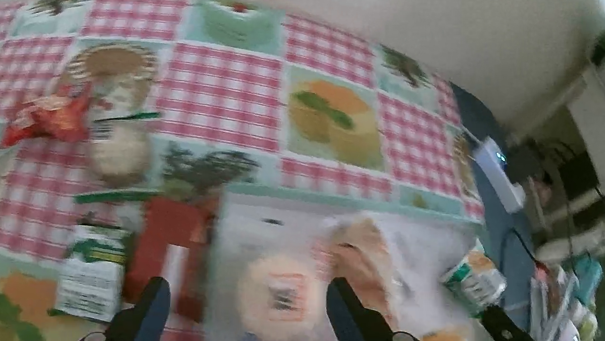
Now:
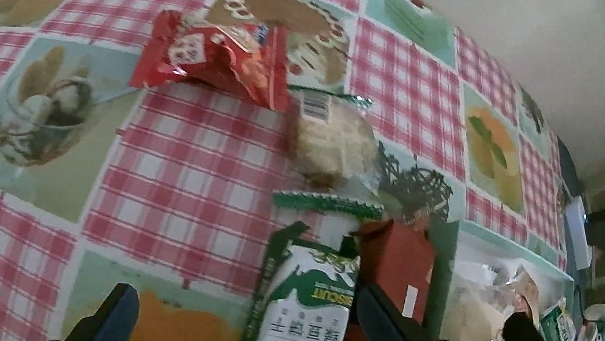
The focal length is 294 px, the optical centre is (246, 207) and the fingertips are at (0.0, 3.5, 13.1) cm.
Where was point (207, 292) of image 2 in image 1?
[48, 266]
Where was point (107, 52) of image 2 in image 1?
out of view
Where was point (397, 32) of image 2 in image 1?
[212, 43]
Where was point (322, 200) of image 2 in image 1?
[106, 195]
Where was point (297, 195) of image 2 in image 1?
[88, 195]
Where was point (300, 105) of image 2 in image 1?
[95, 133]
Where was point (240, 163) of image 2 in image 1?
[66, 182]
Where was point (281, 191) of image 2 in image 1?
[79, 193]
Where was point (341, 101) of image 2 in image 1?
[125, 121]
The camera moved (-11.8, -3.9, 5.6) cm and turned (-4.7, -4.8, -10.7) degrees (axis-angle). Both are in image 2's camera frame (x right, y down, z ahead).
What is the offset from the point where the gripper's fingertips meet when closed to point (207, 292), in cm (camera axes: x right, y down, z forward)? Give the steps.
Match in image 1: (48, 266)
Lens distortion: too large to triangulate
Depth by eye ~ 13.8 cm
Right of the camera = (x - centre x) * depth / focal length = (207 - 246) * 13.8 / 294 = -1.8 cm
Down from the camera = (y - centre y) * depth / focal length = (292 - 207) * 13.8 / 294 = 4.0 cm
Offset = (right, down, depth) - fingertips = (-1.8, 4.0, 13.8) - (0.0, 3.5, 13.1) = (-1.8, 0.5, 0.7) cm
Between the fingers? maybe
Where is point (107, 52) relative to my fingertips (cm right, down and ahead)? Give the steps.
Match in image 1: out of view, so can't triangulate
Depth by eye ~ 16.0 cm
Right of the camera ~ -9.2 cm
Down from the camera ~ -10.4 cm
Offset = (right, down, depth) - fingertips = (-9.2, -10.4, 16.0) - (0.0, 3.5, 13.1) = (-9.2, -13.9, 2.9) cm
Between the fingers? no
